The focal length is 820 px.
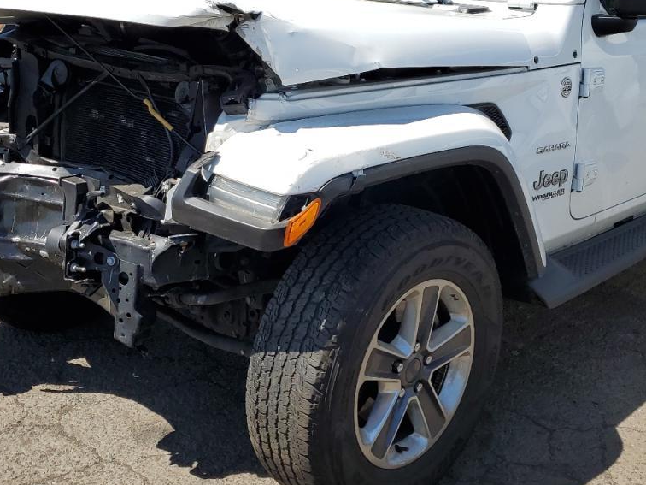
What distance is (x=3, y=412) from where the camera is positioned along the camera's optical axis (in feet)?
10.7

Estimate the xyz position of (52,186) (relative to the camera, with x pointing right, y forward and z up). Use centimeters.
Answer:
(-86, 265, 18)

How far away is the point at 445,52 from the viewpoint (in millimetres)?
2635

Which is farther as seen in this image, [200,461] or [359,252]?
[200,461]

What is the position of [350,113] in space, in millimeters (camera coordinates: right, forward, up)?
(86, 2520, 398)

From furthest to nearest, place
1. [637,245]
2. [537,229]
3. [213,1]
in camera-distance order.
[637,245], [537,229], [213,1]

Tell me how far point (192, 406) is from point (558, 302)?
148cm

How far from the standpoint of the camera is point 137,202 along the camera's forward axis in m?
2.43

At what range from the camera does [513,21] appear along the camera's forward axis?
295 cm

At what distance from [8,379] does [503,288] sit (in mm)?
2057

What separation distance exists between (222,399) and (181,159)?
122cm

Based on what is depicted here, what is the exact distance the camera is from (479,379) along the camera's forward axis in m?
2.84

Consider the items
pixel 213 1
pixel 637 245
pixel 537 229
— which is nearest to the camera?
pixel 213 1

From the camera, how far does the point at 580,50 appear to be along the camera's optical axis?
309 centimetres

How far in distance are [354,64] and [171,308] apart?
1.04 m

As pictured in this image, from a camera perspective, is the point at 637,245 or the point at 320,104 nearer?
the point at 320,104

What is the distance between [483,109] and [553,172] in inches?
18.6

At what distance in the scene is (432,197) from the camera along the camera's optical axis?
3.01 metres

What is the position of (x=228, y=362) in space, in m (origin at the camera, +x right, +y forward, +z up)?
(-0.41, 3.69, -0.52)

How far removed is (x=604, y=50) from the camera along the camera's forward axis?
3.20 m

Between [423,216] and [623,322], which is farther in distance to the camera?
[623,322]

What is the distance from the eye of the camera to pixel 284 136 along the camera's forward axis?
7.59 ft

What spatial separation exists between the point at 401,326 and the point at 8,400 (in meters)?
1.70
